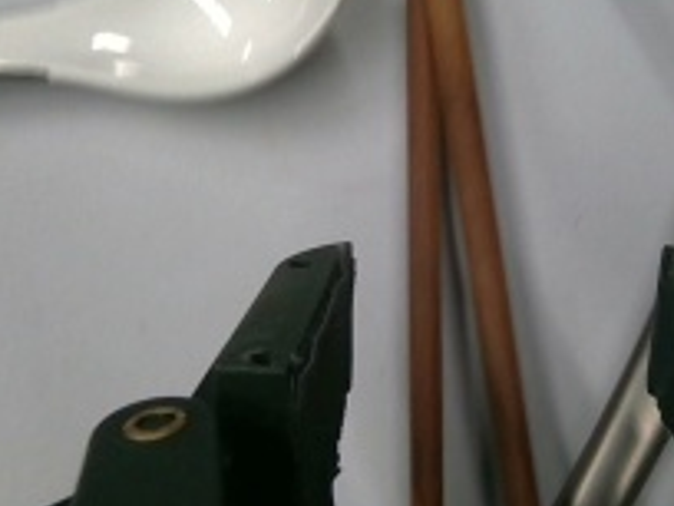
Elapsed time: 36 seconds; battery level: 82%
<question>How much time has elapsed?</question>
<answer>36 seconds</answer>
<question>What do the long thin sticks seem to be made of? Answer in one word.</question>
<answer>Wood</answer>
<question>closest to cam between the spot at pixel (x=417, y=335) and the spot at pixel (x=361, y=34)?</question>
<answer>The spot at pixel (x=417, y=335).</answer>
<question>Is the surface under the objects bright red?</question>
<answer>No, the surface is a pale greyish white.</answer>
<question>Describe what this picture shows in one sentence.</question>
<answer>Dark gripper fingers are above a pale surface with two brown wooden sticks, part of a shiny white spoon-like object and a silvery metal rod-like object.</answer>
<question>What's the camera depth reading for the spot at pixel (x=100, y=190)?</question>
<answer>16 cm.</answer>
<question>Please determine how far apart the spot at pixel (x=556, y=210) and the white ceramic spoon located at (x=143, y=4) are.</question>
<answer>10 cm.</answer>
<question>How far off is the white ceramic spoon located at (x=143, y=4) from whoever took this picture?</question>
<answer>16 cm.</answer>
